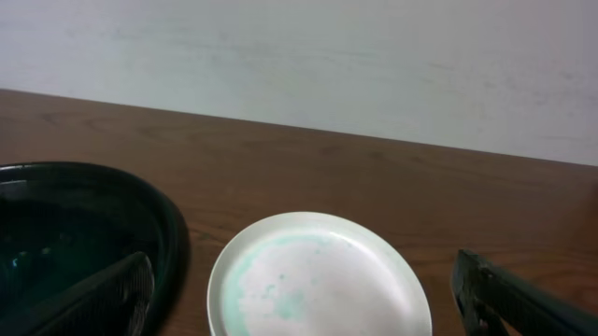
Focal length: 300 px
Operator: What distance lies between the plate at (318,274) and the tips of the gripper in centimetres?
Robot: 20.8 centimeters
